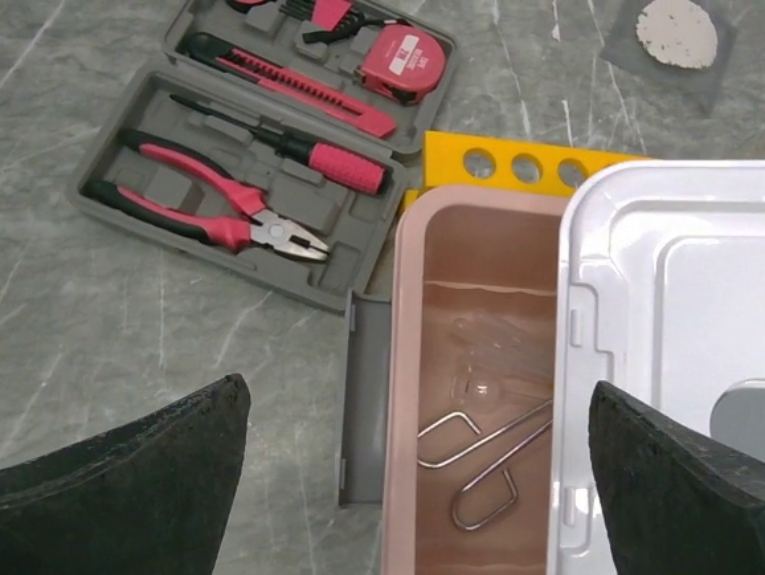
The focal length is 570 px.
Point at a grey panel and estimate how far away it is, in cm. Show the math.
Location: (365, 398)
Endpoints: (359, 503), (370, 301)
Span in pixels = √((370 − 359)² + (503 − 301)²) = 202 px
Actual span ≈ 9.6 cm
Distance from the camera = focal length × actual span ÷ span in pixels = 570 × 9.6 ÷ 202 = 27.1 cm
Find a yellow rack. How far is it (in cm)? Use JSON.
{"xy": [518, 160], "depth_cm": 37.2}
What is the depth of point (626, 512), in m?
0.116
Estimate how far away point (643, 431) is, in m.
0.108
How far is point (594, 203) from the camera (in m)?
0.222
